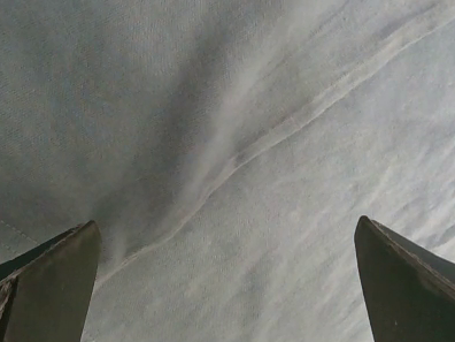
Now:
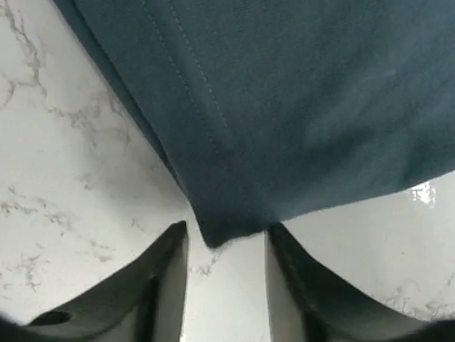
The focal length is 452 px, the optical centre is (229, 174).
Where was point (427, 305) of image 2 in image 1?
out of view
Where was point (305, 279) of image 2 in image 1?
on the gripper
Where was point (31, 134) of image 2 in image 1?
out of view
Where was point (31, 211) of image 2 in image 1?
out of view
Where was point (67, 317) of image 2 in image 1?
on the gripper
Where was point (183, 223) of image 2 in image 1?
on the gripper
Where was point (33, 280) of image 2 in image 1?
out of view
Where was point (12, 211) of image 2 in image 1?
out of view
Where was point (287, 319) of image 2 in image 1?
on the gripper
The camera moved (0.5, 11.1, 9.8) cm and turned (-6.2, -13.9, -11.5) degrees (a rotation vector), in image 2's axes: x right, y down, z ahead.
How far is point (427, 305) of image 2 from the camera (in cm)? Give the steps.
In image 1: out of view, so can't triangulate
Depth: about 20.3 cm
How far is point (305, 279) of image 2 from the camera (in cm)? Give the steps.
In image 1: it moves with the camera, so can't triangulate
Depth: about 9.4 cm
